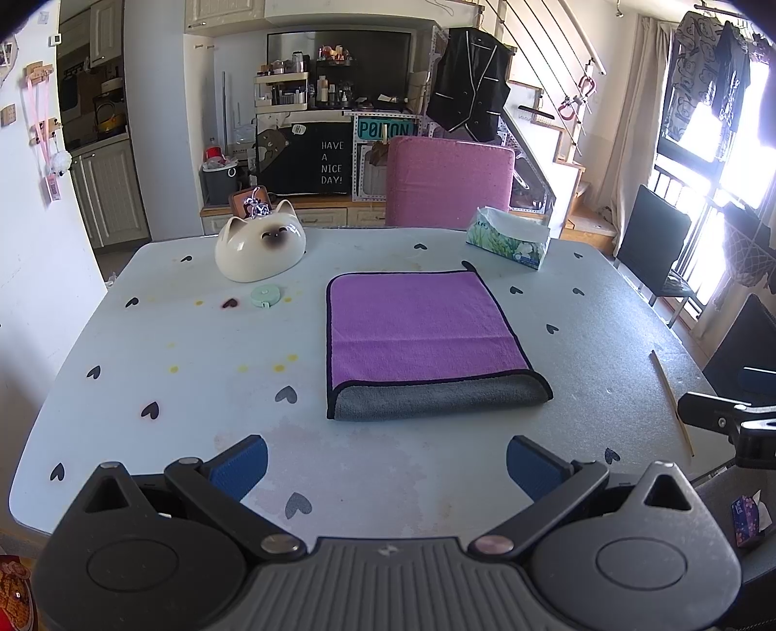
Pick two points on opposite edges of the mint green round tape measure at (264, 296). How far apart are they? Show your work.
Real size ~ 5.2 cm
Edge pixels: (250, 298), (281, 294)
Size in the image = sqrt((281 - 250)**2 + (298 - 294)**2) = 31 px
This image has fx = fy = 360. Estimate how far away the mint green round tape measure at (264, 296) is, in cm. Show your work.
Depth = focal length * real size / size in the image = 360 * 5.2 / 31 = 60.4 cm
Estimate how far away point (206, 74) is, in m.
1.623
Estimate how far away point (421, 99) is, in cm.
173.2
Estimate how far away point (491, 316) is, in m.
0.584
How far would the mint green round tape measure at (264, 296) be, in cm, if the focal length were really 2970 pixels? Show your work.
Depth = focal length * real size / size in the image = 2970 * 5.2 / 31 = 498.2 cm
